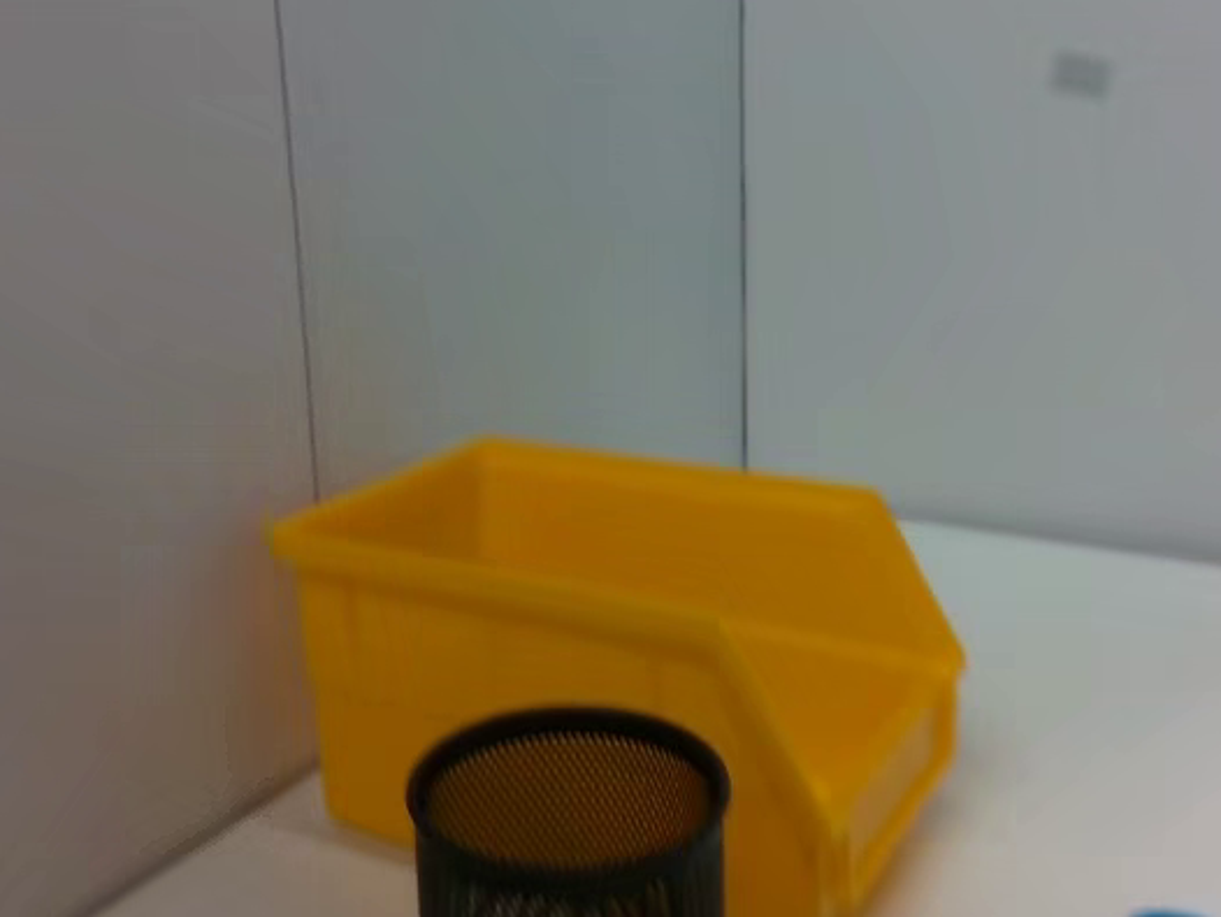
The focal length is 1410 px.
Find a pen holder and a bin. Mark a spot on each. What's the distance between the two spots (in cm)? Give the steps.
Pen holder: pixel (567, 818), depth ~ 39.9 cm
Bin: pixel (613, 618), depth ~ 43.6 cm
Offset across the image ~ 5.1 cm
Depth offset = 43.6 - 39.9 = 3.7 cm
Total distance = sqrt(offset across the image**2 + depth offset**2) = sqrt(5.1**2 + 3.7**2) = 6.3 cm
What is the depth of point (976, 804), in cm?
54.5
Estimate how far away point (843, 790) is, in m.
0.433
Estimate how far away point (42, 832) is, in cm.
48.0
